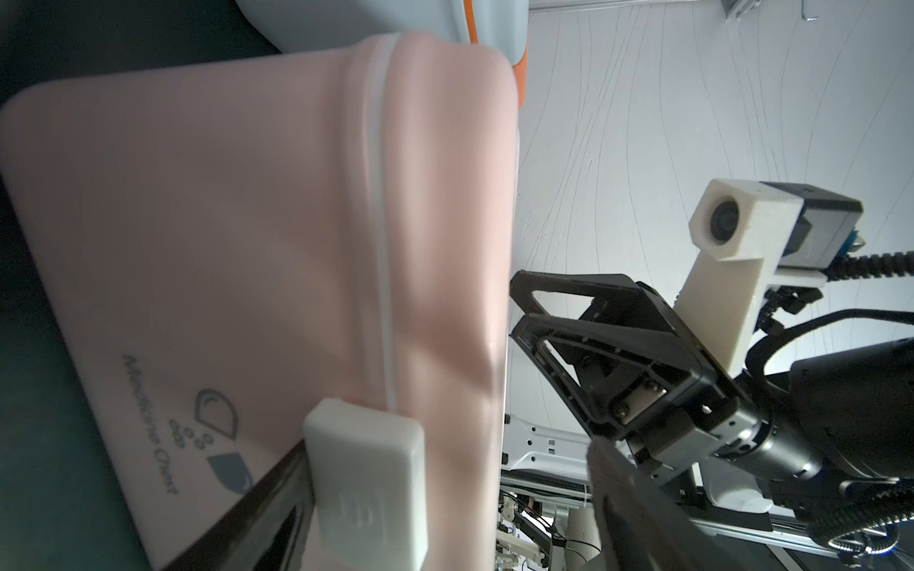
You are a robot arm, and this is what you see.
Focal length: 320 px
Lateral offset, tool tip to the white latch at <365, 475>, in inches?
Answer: 0.9 inches left
